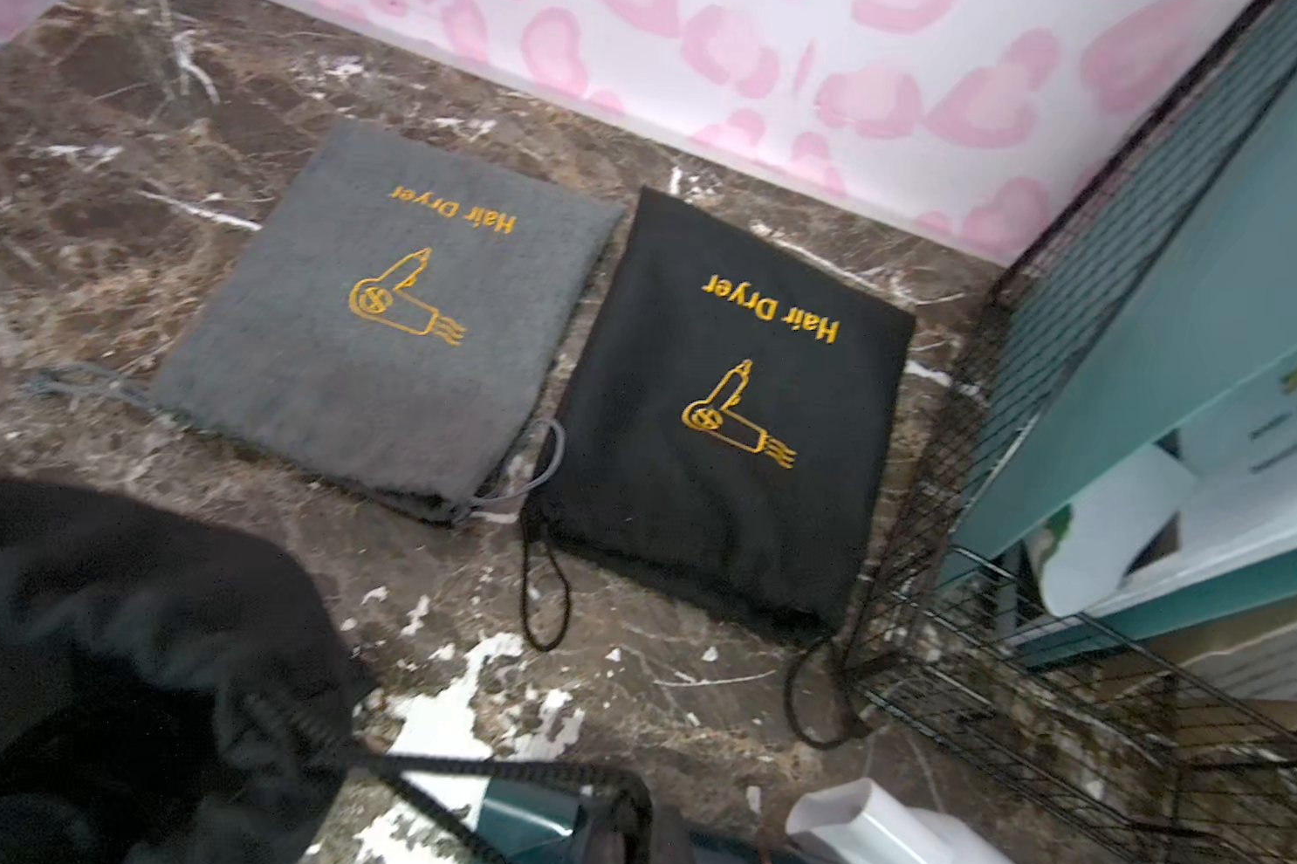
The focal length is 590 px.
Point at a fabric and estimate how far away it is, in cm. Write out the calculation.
Position in the image: (367, 349)
Edge pixels: (251, 245), (544, 376)
Apparent span = √((544 - 251)² + (376 - 245)²) = 321 px
Real span ≈ 19.8 cm
Distance = focal length · real span / apparent span = 590 · 19.8 / 321 = 36.4 cm
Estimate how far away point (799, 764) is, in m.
0.304
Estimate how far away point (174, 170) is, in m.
0.395
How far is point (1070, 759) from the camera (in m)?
0.320
